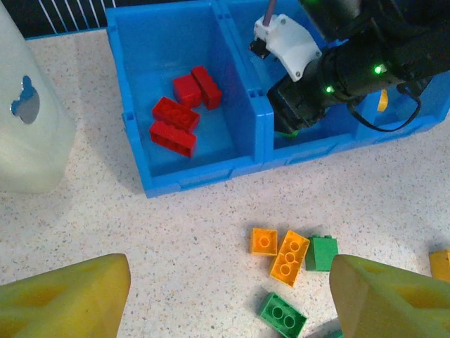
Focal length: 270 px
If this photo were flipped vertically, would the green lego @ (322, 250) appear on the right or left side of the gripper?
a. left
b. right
b
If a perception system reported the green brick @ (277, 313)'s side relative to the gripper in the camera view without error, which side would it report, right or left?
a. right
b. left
a
